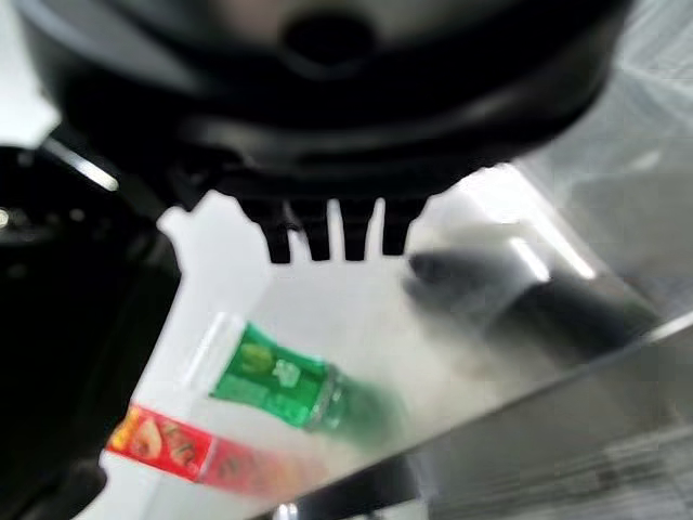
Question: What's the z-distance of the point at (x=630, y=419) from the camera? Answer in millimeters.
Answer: about 118 mm

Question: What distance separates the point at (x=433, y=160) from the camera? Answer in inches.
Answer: about 2.6 in

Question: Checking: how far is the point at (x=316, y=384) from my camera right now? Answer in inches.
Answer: about 9.0 in

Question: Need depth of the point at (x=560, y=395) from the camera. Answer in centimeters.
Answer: about 11.7 cm

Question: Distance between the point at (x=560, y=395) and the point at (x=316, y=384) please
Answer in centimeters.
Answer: about 15.1 cm

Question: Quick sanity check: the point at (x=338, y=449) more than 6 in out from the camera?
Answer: yes

